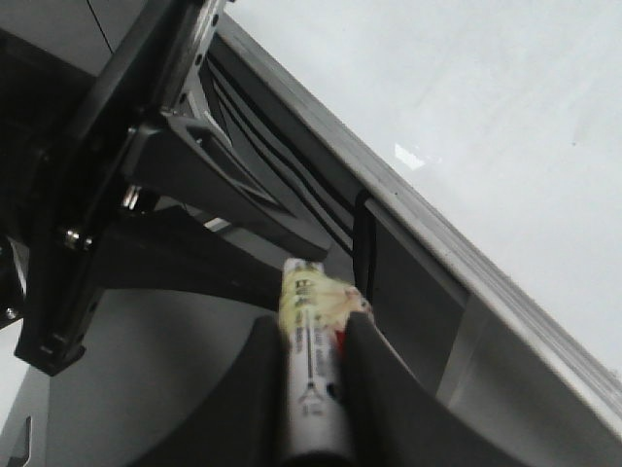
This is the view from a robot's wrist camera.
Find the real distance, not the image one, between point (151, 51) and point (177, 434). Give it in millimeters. It's about 130 mm.
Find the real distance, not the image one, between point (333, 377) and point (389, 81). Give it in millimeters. It's about 262 mm.
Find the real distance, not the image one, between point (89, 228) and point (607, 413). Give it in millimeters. It's about 230 mm.
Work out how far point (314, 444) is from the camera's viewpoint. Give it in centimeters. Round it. Roughly 8 cm.
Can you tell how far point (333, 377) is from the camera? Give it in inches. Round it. Approximately 4 in.
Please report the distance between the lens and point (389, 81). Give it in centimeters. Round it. The camera is 32 cm from point (389, 81).
